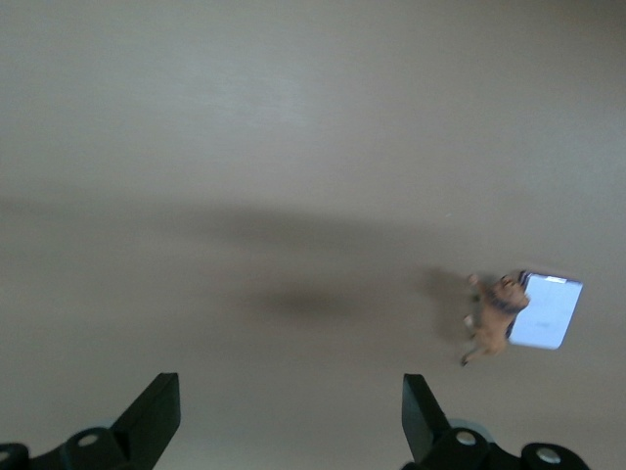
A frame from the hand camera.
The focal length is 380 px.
Question: How far must the fingertips go to be at the lion statue near (495,318)? Use mm.
Answer: 307 mm.

